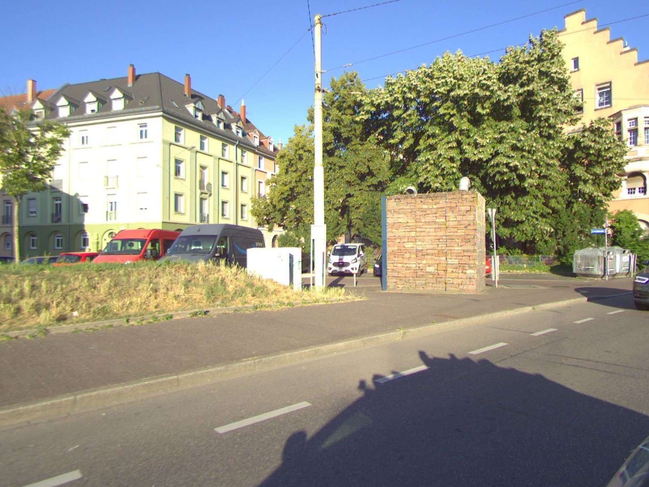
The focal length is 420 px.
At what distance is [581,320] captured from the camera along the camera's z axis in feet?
28.5

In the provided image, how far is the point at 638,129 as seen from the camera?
3119 centimetres

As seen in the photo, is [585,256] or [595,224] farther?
[595,224]

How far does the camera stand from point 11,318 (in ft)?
22.1

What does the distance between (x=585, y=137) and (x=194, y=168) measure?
3373 cm

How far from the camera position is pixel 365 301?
11.0 meters

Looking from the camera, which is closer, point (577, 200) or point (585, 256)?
point (585, 256)

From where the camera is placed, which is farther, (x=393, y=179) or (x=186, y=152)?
(x=186, y=152)

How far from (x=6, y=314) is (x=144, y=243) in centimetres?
872

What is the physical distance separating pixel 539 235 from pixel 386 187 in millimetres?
11250

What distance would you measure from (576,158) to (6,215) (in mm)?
52857

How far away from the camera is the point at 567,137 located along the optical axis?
26.1 metres

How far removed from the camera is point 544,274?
2405 centimetres

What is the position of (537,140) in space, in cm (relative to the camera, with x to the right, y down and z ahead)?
(1215, -570, 2391)

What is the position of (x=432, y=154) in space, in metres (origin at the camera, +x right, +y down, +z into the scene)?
(7.15, -5.63, 27.47)

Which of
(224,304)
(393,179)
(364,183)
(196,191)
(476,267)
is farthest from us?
(196,191)

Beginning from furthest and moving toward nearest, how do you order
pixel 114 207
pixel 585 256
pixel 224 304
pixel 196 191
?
pixel 196 191 → pixel 114 207 → pixel 585 256 → pixel 224 304

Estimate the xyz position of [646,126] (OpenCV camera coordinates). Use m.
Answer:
(23.45, -8.18, 30.51)

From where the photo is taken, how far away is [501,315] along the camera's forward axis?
9.25 m

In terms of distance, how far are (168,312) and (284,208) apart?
1171 inches

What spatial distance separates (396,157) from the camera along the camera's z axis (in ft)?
116

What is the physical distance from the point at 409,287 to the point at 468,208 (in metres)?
3.49

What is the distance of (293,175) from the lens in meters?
36.2
